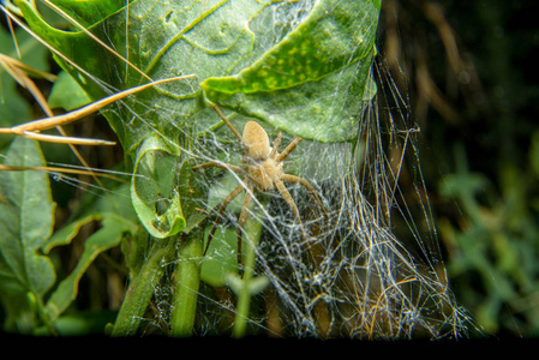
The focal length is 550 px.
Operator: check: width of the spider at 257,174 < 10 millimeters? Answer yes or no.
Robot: No
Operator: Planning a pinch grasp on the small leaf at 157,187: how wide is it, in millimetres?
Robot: Approx. 10 millimeters
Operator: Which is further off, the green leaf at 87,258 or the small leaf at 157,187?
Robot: The green leaf
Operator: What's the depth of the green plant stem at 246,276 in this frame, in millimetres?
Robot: Approx. 135 millimeters
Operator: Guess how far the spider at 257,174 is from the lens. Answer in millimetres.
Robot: Approx. 148 millimeters
